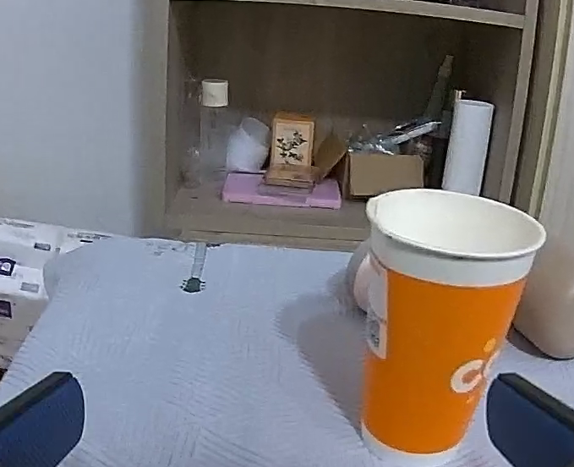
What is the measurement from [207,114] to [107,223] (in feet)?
1.347

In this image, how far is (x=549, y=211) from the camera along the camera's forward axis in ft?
2.639

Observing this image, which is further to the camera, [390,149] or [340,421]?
[390,149]

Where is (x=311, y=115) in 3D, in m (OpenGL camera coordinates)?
(0.044, 0.209, -1.104)

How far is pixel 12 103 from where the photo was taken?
1.163 meters

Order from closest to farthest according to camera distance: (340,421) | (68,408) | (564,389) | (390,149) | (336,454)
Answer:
(68,408) < (336,454) < (340,421) < (564,389) < (390,149)

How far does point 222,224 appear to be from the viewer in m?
0.887

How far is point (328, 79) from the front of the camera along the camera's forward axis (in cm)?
108.4

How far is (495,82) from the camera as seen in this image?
87.9 cm

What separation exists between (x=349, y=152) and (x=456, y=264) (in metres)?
0.709

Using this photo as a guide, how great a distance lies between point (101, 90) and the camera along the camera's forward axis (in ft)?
3.796

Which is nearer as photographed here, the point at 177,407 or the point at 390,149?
the point at 177,407

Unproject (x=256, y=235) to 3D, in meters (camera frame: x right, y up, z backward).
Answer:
(-0.042, -0.003, -0.864)

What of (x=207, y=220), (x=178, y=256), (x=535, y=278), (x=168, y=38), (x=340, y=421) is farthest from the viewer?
(x=207, y=220)

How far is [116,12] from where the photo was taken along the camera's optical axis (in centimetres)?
110.0

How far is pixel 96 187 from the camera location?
123.0 centimetres

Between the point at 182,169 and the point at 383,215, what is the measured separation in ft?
2.264

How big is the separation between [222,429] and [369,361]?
0.311 feet

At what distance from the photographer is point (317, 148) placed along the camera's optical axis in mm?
1086

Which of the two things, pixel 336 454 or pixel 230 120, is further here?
pixel 230 120

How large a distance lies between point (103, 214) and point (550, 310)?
1010 mm

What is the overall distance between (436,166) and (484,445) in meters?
0.659

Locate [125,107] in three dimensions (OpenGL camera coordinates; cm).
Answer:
(-31.0, 24.1, -116.9)
